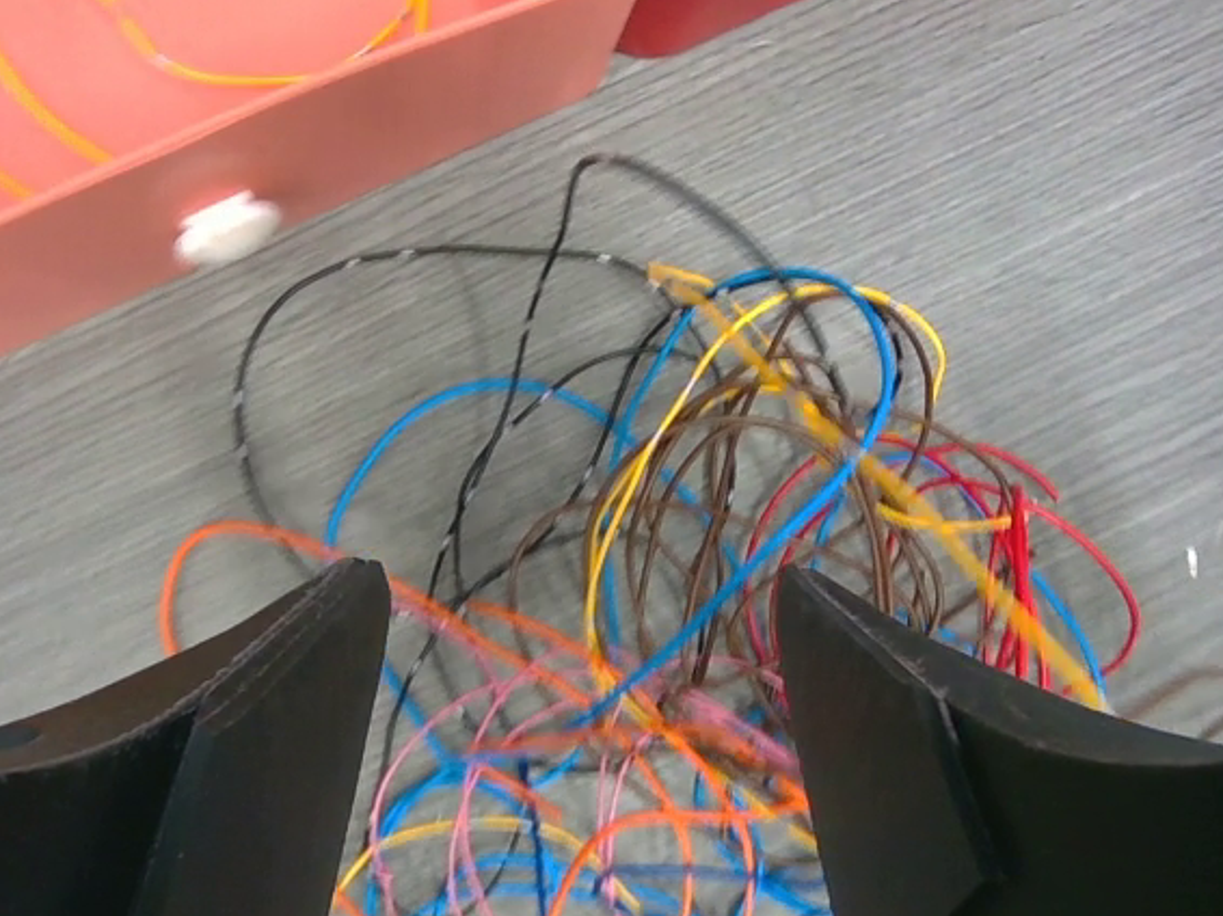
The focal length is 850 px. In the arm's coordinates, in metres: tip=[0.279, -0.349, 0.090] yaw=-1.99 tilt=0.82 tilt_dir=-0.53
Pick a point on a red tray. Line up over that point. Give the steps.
Red tray: pixel (694, 1)
Spot straight below the gripper: (550, 534)
Offset right in the picture: about 0.030 m
Offset up in the picture: about 0.120 m
Picture right, in the arm's axes = (cos(yaw), sin(yaw)) = (cos(-1.99), sin(-1.99)) = (-0.407, -0.913)
Picture up, in the arm's axes = (-sin(yaw), cos(yaw)) = (0.913, -0.407)
Move = offset right * picture right + offset up * picture up = 0.030 * (-0.407, -0.913) + 0.120 * (0.913, -0.407) = (0.097, -0.076) m
Target = tip + move = (0.279, -0.349) + (0.097, -0.076) = (0.376, -0.425) m
Length of the move = sqrt(0.097^2 + (-0.076)^2) = 0.123 m
Lined up already (within 0.02 m)? 0.123 >= 0.02, so no
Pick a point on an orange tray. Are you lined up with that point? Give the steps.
Orange tray: pixel (3, 271)
Spot straight below the gripper: (550, 534)
Offset right in the picture: about -0.104 m
Offset up in the picture: about 0.057 m
Picture right, in the arm's axes = (cos(yaw), sin(yaw)) = (cos(-1.99), sin(-1.99)) = (-0.407, -0.913)
Picture up, in the arm's axes = (-sin(yaw), cos(yaw)) = (0.913, -0.407)
Move = offset right * picture right + offset up * picture up = -0.104 * (-0.407, -0.913) + 0.057 * (0.913, -0.407) = (0.094, 0.072) m
Target = tip + move = (0.279, -0.349) + (0.094, 0.072) = (0.373, -0.277) m
Length of the move = sqrt(0.094^2 + 0.072^2) = 0.118 m
Lined up (within 0.02 m)? 0.118 >= 0.02, so no
